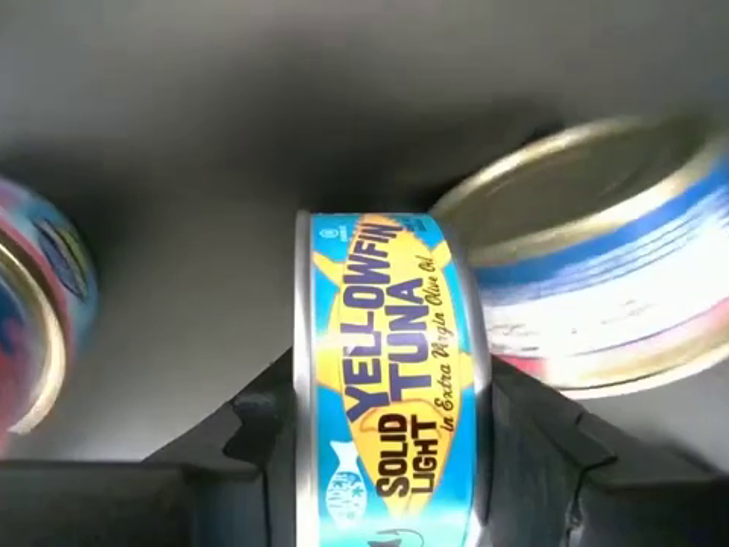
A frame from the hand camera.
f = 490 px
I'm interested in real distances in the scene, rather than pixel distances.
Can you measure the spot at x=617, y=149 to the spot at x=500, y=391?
Around 9.9 centimetres.
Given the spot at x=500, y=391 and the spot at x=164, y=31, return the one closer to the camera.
The spot at x=500, y=391.
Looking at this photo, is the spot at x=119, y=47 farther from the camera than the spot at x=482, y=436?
Yes.
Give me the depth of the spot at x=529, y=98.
Around 17.9 centimetres.
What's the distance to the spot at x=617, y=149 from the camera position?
Around 14.7 centimetres.
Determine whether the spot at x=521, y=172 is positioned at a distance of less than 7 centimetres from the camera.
No.
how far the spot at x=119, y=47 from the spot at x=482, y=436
Around 15.9 centimetres.
